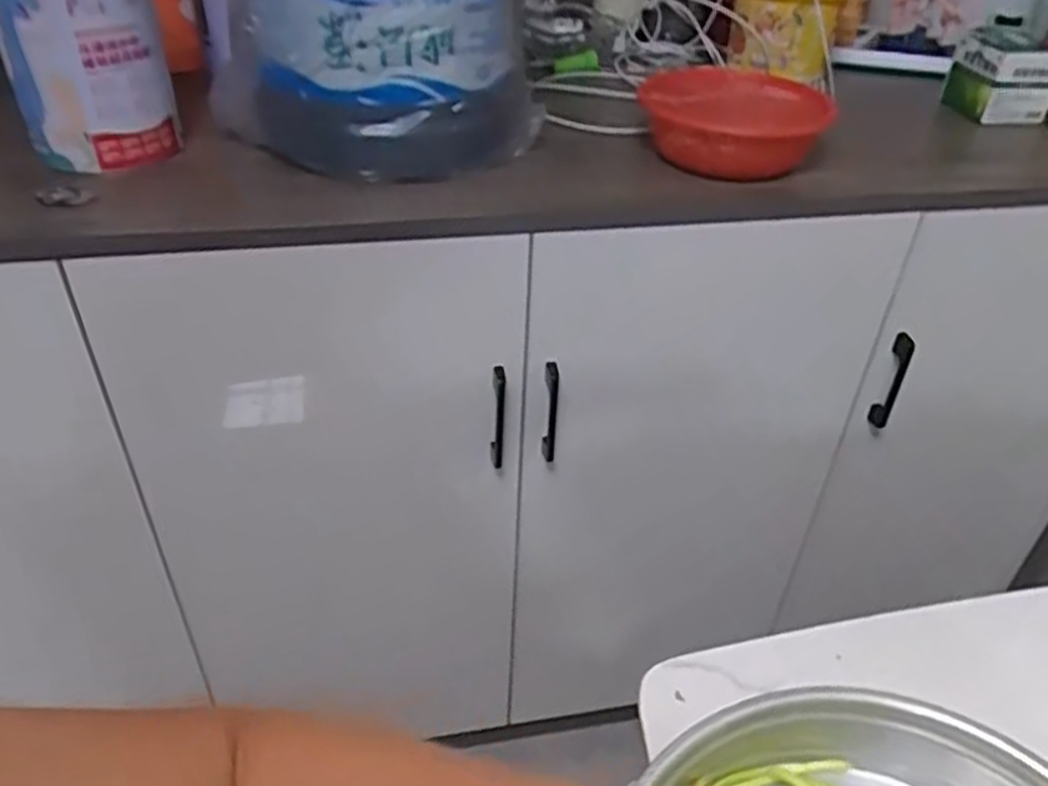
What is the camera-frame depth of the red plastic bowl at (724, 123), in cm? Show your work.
Edge pixels: (637, 100), (836, 118)
True size parallel to the image plane ≈ 19.8 cm
Size in the image = √((836 - 637)² + (118 - 100)²) = 200 px
Focal length ≈ 810 px
Depth = focal length × true size / size in the image = 810 × 19.8 / 200 = 80.2 cm
